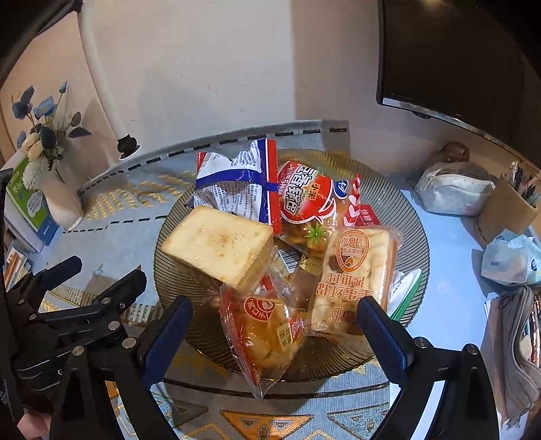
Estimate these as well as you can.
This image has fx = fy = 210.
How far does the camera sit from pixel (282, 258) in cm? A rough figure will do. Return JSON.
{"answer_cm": 21}
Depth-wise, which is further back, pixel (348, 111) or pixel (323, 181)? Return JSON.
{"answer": "pixel (348, 111)"}
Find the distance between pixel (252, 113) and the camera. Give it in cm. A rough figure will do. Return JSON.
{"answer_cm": 30}
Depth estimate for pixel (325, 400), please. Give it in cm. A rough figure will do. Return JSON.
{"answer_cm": 14}
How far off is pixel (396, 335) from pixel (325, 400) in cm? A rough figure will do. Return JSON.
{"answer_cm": 13}
